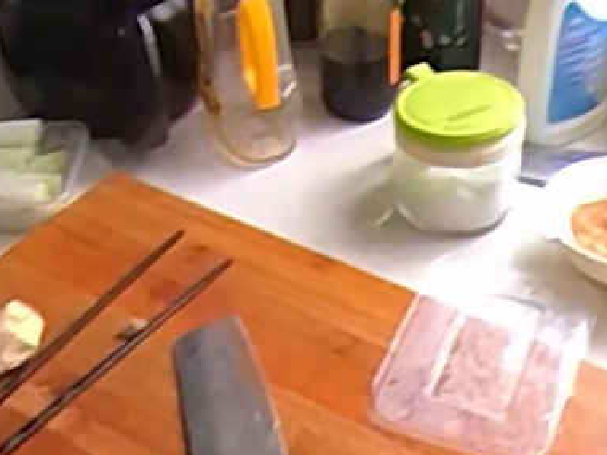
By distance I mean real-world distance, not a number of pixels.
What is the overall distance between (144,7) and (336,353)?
0.35 m

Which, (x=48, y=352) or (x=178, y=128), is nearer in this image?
(x=48, y=352)

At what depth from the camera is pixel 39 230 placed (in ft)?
2.71

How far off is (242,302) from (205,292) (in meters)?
0.03

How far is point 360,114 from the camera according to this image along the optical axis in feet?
3.10

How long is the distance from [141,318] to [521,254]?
28.7 cm

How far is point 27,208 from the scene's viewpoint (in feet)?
2.73

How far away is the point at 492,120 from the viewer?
768 mm

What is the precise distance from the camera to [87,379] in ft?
2.26

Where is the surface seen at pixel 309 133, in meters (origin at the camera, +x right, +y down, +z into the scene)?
(0.005, -0.085, 0.946)

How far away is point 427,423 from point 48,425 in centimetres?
23.2

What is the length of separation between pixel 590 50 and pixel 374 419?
37.4 centimetres

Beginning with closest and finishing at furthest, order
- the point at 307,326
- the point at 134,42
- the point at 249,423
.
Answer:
the point at 249,423, the point at 307,326, the point at 134,42

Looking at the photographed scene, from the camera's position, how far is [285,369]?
691mm

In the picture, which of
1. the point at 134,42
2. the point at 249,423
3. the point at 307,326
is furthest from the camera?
the point at 134,42

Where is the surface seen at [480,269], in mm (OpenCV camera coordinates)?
(126, 29, 762)

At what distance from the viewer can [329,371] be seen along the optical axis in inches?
27.09

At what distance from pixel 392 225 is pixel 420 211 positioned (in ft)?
0.64

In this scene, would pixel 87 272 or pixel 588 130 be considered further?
pixel 588 130

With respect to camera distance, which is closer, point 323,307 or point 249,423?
point 249,423

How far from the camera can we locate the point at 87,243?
2.623ft

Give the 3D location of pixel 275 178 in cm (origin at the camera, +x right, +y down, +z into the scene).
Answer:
(-2.4, -4.3, 91.5)

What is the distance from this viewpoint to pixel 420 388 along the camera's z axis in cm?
66.9
